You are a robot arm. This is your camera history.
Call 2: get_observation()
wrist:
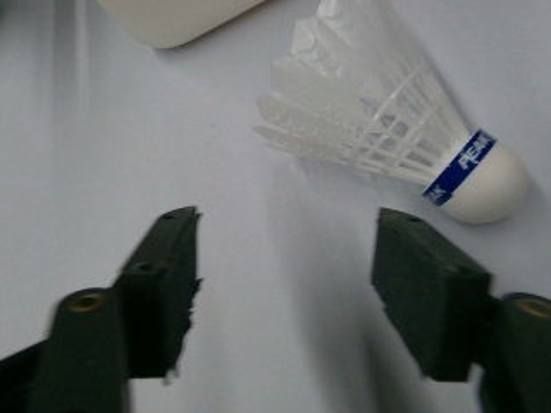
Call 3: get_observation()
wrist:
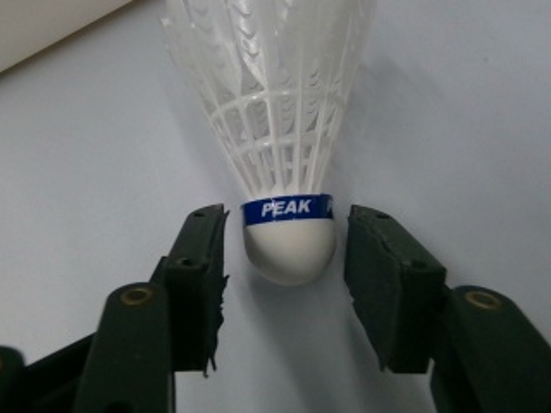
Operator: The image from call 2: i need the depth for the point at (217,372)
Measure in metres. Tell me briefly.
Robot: Depth: 0.134 meters.
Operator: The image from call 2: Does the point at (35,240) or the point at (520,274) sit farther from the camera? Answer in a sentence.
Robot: The point at (35,240) is more distant.
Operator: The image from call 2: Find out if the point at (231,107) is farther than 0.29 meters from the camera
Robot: No
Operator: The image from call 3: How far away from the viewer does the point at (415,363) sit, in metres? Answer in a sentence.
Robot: It's 0.073 meters away.
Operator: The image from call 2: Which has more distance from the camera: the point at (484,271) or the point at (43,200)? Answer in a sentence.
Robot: The point at (43,200) is farther.
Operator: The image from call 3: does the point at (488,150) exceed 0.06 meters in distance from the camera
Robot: Yes
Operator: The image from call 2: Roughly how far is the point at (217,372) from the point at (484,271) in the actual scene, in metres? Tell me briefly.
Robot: Just about 0.099 meters.
